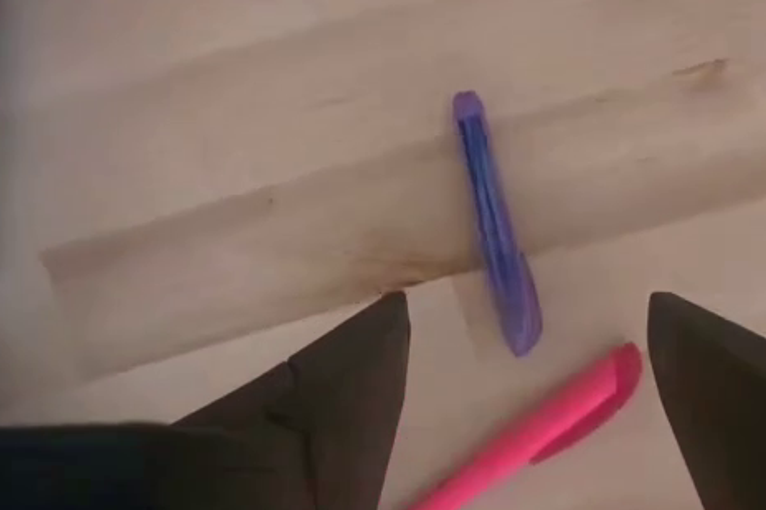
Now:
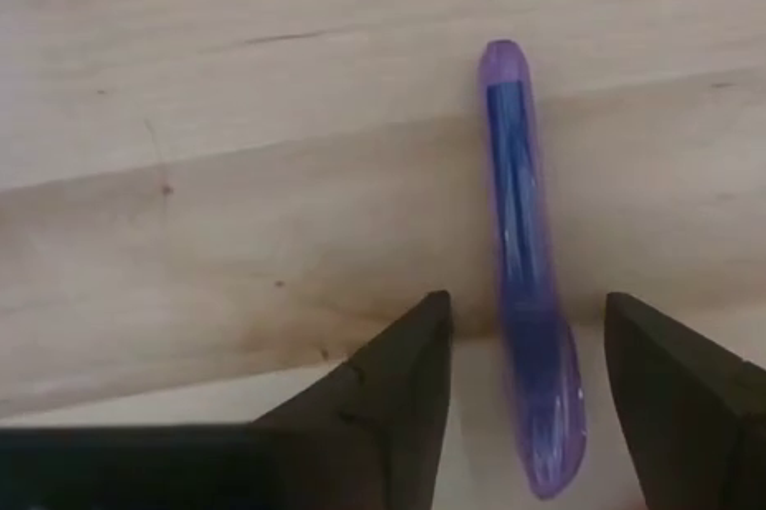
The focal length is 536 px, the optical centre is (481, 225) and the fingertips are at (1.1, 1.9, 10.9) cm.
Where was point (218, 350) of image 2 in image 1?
[310, 297]
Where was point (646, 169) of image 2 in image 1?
[562, 155]
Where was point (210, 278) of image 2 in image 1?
[302, 253]
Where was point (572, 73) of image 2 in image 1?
[512, 101]
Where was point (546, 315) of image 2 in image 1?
[510, 249]
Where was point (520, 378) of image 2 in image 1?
[498, 291]
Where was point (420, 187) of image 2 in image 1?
[426, 182]
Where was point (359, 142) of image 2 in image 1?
[385, 160]
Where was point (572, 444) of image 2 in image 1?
[533, 326]
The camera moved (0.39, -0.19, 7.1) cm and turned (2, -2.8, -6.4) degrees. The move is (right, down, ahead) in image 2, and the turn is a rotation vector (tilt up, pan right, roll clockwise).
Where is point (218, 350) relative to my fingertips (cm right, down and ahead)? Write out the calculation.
Same point in image 1: (310, 297)
Lens distortion: small
With the camera's turn undone = (310, 297) rotated by (-2, 2.8, 6.4) degrees = (330, 297)
Parallax in x = 330 - 218 = 112 px
Pixels from centre = 330 - 481 = -151 px
Depth = (focal length · move right - pixels from centre · move ahead) / parallax = (536 · 0.39 - (-151) · 7.1) / 112 = (209.04 - (-1072.1)) / 112 = 1281.14 / 112 = 11.4 cm
Right of the camera = (x - centre x) · depth / focal length = (218 - 481) · 11.4 / 536 = -5.6 cm
Down from the camera = (y - centre y) · depth / focal length = (350 - 225) · 11.4 / 536 = 2.7 cm
From the fingertips = (right, down, depth) - fingertips = (-5.6, 2.7, 11.4) - (1.1, 1.9, 10.9) = (-6.7, 0.8, 0.5) cm
Between the fingers? no
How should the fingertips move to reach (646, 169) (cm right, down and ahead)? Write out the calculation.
Same point in image 1: (562, 155)
Lens distortion: small
With the camera's turn undone = (562, 155) rotated by (-2, 2.8, 6.4) degrees = (595, 184)
Parallax in x = 595 - 646 = -51 px
Pixels from centre = 595 - 481 = 114 px
Depth = (focal length · move right - pixels from centre · move ahead) / parallax = (536 · 0.39 - 114 · 7.1) / (-51) = (209.04 - 809.4) / (-51) = -600.36 / (-51) = 11.8 cm
Right of the camera = (x - centre x) · depth / focal length = (646 - 481) · 11.8 / 536 = 3.6 cm
Down from the camera = (y - centre y) · depth / focal length = (169 - 225) · 11.8 / 536 = -1.2 cm
From the fingertips = (right, down, depth) - fingertips = (3.6, -1.2, 11.8) - (1.1, 1.9, 10.9) = (2.5, -3.1, 0.9) cm
Between the fingers? no
